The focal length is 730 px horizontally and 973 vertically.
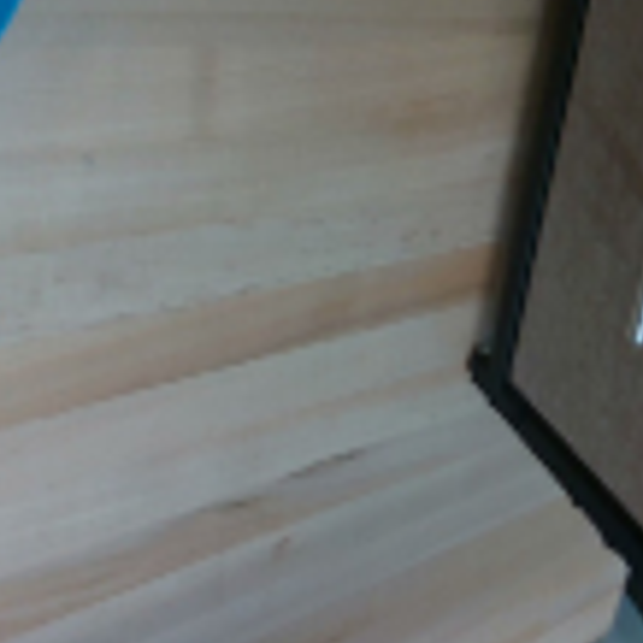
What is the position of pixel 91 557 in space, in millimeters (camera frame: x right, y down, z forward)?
(-145, 112, 460)

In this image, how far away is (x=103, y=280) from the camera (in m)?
0.40

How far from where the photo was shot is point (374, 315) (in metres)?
0.52

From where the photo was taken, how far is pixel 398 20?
44.7 cm

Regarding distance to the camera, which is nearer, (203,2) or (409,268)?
(203,2)

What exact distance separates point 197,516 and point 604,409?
292 millimetres

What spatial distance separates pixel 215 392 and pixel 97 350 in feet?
0.27

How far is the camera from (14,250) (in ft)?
1.22

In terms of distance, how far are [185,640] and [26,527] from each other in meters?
0.15

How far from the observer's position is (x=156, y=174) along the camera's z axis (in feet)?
1.31

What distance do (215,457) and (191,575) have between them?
72mm

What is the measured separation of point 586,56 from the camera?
1.643ft

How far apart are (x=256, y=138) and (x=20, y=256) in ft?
0.45

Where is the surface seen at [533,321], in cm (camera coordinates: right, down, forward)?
(16.3, 0.0, 56.6)

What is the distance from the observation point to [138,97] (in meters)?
0.38

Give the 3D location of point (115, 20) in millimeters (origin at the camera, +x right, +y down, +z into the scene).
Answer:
(-102, -111, 360)

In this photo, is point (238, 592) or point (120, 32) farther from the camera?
point (238, 592)

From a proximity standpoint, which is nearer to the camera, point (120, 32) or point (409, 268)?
point (120, 32)

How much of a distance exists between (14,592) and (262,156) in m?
0.25

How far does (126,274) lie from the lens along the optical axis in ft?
1.34

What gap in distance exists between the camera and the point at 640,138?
47.7cm
